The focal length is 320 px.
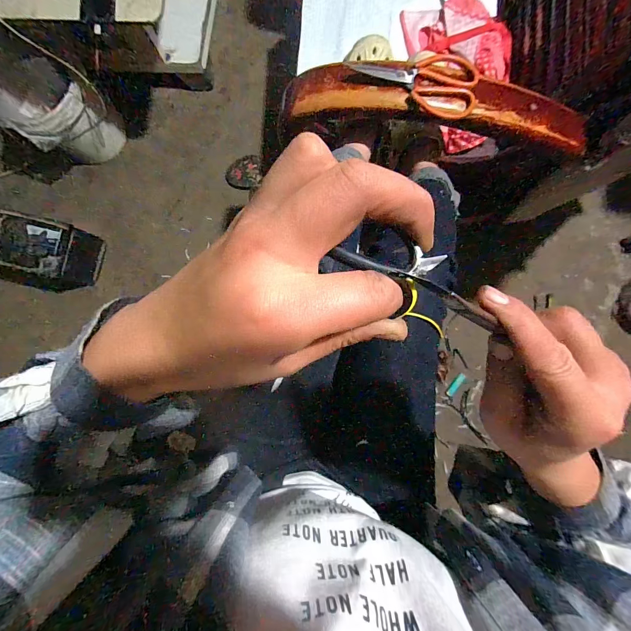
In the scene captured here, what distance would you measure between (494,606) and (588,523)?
0.117 meters

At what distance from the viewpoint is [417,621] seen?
19.9 cm

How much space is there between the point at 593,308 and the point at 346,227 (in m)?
1.193

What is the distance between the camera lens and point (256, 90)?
104.3cm

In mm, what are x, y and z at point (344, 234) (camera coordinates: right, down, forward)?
(11, -29, 116)

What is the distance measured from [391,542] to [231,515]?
127 mm

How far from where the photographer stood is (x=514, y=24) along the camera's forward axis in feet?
2.185

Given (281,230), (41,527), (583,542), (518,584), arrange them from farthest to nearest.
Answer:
(583,542) > (518,584) > (41,527) > (281,230)

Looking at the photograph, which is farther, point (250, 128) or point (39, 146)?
point (250, 128)

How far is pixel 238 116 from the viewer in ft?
3.510

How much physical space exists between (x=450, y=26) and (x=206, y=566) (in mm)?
1018

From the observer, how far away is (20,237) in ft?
2.967

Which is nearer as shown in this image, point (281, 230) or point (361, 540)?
point (281, 230)

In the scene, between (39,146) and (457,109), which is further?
(39,146)

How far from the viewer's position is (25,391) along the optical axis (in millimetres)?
173

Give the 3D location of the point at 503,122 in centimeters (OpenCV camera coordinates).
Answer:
(28.6, -29.3, 48.3)

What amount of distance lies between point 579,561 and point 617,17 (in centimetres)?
77.4

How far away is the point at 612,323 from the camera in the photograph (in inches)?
37.39

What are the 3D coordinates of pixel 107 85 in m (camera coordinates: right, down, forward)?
(-0.592, -0.653, 0.905)

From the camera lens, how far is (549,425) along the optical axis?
168 mm

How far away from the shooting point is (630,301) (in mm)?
904

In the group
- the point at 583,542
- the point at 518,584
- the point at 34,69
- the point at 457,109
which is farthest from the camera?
the point at 34,69

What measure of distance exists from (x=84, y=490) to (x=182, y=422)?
63 millimetres
